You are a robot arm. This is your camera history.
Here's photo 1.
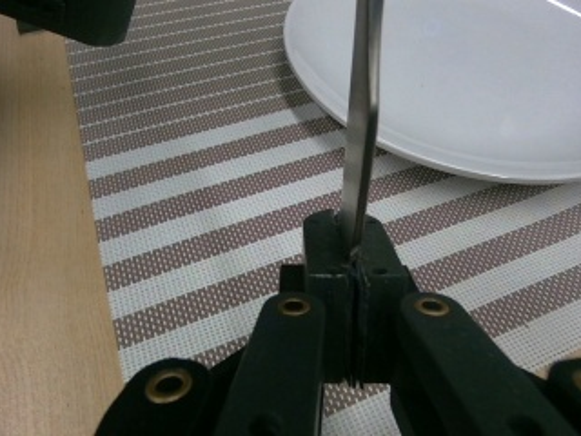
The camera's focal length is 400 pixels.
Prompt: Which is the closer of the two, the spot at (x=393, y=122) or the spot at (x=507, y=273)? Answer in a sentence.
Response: The spot at (x=507, y=273) is closer to the camera.

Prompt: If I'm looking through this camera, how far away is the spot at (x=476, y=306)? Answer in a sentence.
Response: Its depth is about 0.141 meters.

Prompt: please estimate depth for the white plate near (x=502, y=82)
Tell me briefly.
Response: About 0.206 meters.

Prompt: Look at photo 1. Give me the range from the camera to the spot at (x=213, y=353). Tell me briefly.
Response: Roughly 0.132 meters.

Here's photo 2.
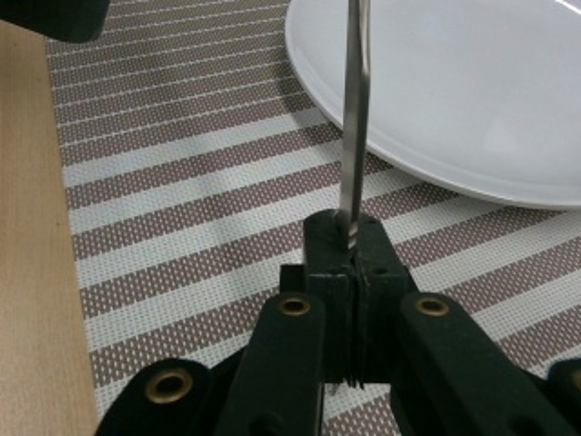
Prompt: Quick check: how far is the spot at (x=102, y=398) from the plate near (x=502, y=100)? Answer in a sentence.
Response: That's roughly 0.209 meters.

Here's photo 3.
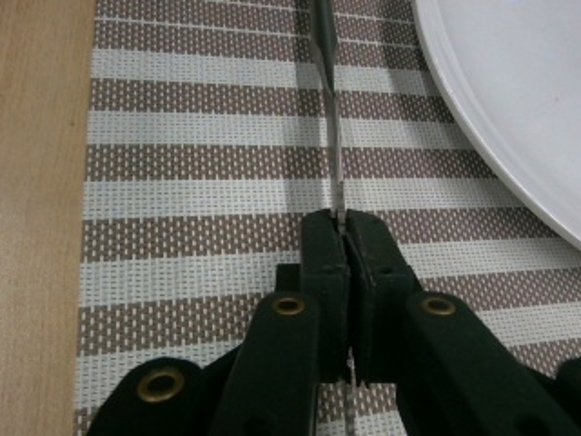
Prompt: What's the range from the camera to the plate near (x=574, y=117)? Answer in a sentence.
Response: Its depth is about 0.151 meters.

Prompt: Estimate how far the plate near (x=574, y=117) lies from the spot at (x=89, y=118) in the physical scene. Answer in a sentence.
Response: I'd say 0.174 meters.

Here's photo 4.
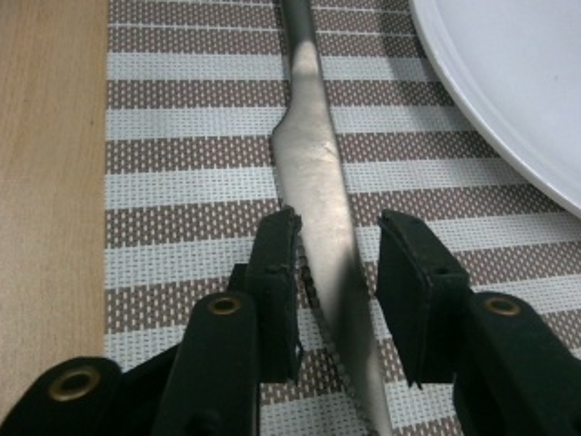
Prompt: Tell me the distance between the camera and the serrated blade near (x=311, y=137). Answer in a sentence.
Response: It's roughly 0.128 meters from the lens.

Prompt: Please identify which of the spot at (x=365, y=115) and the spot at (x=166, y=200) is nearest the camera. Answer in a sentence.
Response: The spot at (x=166, y=200) is closer to the camera.

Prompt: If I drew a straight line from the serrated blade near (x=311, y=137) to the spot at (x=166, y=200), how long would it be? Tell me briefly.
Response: Somewhere around 0.049 meters.

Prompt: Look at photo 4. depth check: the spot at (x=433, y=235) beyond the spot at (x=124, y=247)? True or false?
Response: false

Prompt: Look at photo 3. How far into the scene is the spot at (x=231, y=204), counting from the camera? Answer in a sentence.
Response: The spot at (x=231, y=204) sits about 0.114 meters away.

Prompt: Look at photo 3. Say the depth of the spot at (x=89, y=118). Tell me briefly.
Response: Depth: 0.114 meters.

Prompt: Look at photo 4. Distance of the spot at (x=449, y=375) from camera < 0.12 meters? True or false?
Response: true

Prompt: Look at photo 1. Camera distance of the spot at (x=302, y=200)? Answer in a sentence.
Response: I'd estimate 0.168 meters.

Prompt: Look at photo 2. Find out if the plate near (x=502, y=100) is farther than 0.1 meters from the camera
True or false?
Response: true

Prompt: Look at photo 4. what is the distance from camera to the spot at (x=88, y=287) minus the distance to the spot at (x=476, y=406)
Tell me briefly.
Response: 0.042 meters farther.

